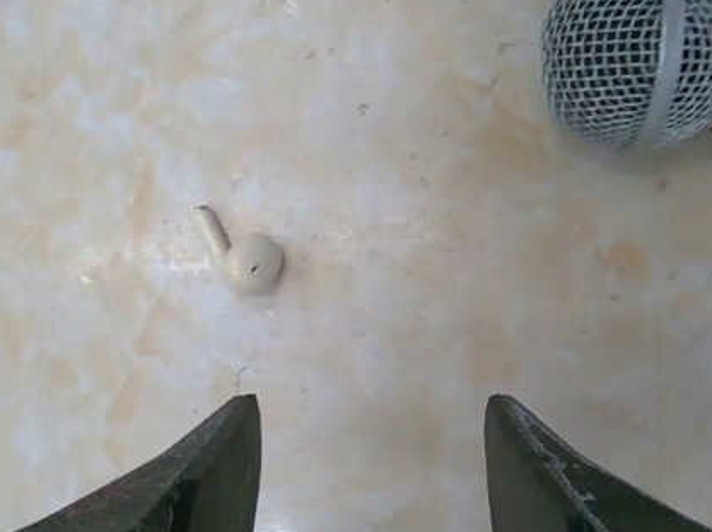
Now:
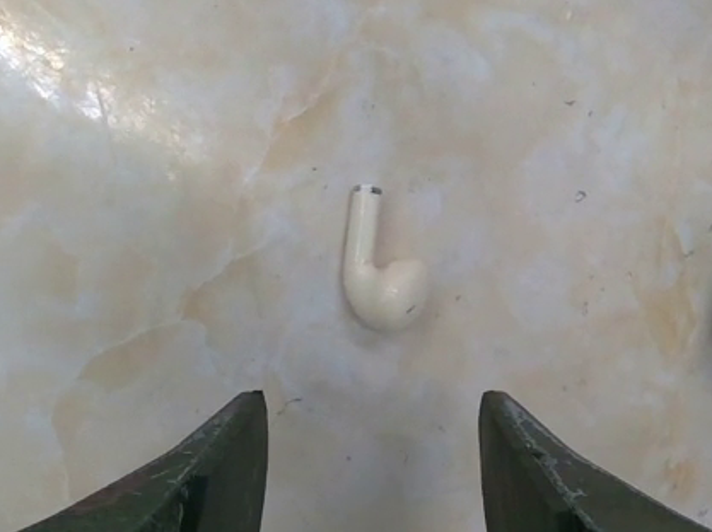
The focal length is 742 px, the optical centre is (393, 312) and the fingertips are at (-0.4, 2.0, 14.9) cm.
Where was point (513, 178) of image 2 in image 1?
[301, 133]
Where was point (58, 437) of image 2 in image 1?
[116, 465]
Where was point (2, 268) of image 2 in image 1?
[34, 385]
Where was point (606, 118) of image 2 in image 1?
[346, 43]
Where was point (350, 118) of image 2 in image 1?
[167, 176]
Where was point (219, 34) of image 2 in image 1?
[67, 186]
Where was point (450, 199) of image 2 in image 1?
[264, 178]
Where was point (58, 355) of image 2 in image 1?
[89, 418]
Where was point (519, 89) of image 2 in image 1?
[267, 75]
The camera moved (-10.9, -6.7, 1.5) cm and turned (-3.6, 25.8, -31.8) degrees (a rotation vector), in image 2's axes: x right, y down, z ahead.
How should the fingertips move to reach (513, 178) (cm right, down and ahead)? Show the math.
Same point in image 1: (301, 133)
Lens distortion: small
Corrected for the turn = (301, 133) rotated by (3.6, -25.8, 31.8) degrees = (80, -70)
Parallax in x = 80 − 513 = -433 px
Pixels from centre = 80 − 393 = -313 px
Depth = (focal length × move right − pixels from centre × move ahead) ÷ parallax = (742 × (-10.9) − (-313) × 1.5) ÷ (-433) = (-8087.8 − (-469.5)) ÷ (-433) = -7618.3 ÷ (-433) = 17.6 cm
Right of the camera = (x − centre x) × depth ÷ focal length = (513 − 393) × 17.6 ÷ 742 = 2.8 cm
Down from the camera = (y − centre y) × depth ÷ focal length = (178 − 312) × 17.6 ÷ 742 = -3.2 cm
From the fingertips = (right, down, depth) − fingertips = (2.8, -3.2, 17.6) − (-0.4, 2.0, 14.9) = (3.2, -5.2, 2.7) cm
Between the fingers? no
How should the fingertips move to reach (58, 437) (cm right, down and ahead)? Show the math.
Same point in image 1: (116, 465)
Lens distortion: small
Corrected for the turn = (116, 465) rotated by (3.6, -25.8, 31.8) degrees = (-408, 122)
Parallax in x = -408 − 58 = -466 px
Pixels from centre = -408 − 393 = -801 px
Depth = (focal length × move right − pixels from centre × move ahead) ÷ parallax = (742 × (-10.9) − (-801) × 1.5) ÷ (-466) = (-8087.8 − (-1201.5)) ÷ (-466) = -6886.3 ÷ (-466) = 14.8 cm
Right of the camera = (x − centre x) × depth ÷ focal length = (58 − 393) × 14.8 ÷ 742 = -6.7 cm
Down from the camera = (y − centre y) × depth ÷ focal length = (437 − 312) × 14.8 ÷ 742 = 2.5 cm
From the fingertips = (right, down, depth) − fingertips = (-6.7, 2.5, 14.8) − (-0.4, 2.0, 14.9) = (-6.3, 0.5, -0.1) cm
Between the fingers? no
